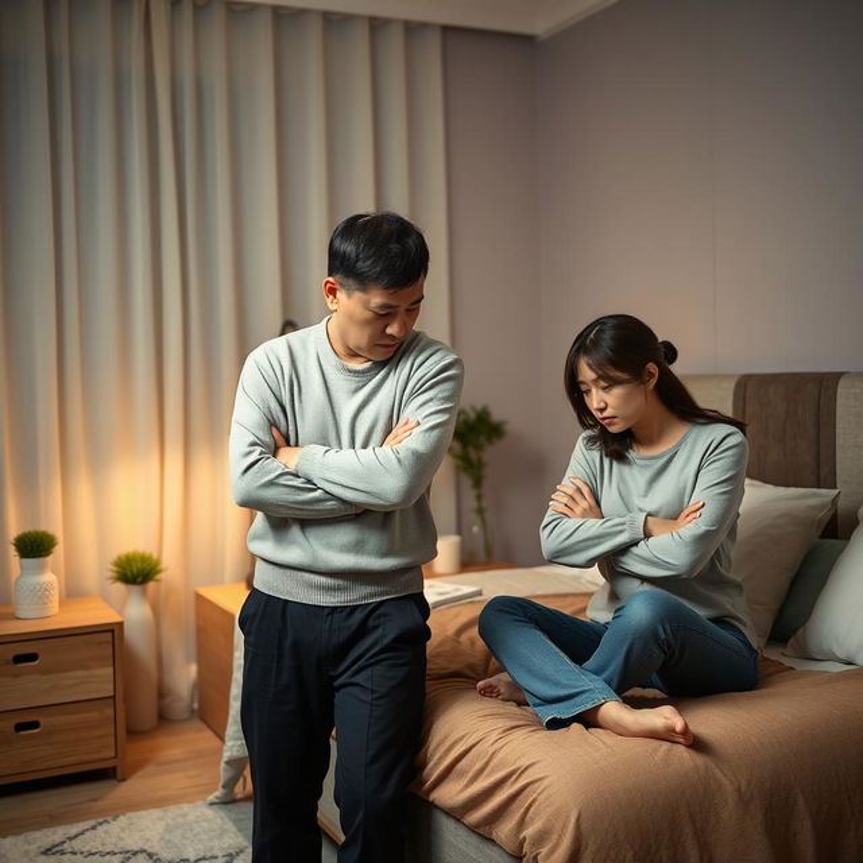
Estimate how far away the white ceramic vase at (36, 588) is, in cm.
326.6
